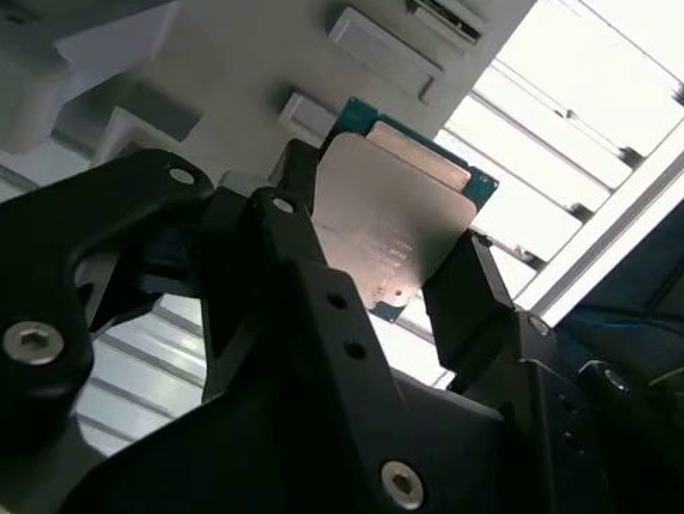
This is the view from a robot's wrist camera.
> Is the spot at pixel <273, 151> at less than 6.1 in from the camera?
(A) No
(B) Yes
A
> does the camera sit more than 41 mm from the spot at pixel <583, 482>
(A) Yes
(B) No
A
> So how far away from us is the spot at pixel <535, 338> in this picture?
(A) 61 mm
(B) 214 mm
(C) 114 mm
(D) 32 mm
C
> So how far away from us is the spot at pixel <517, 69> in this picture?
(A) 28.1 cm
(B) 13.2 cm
A
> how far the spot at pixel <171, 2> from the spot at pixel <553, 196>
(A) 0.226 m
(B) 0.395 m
A
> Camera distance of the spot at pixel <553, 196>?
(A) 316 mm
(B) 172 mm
A
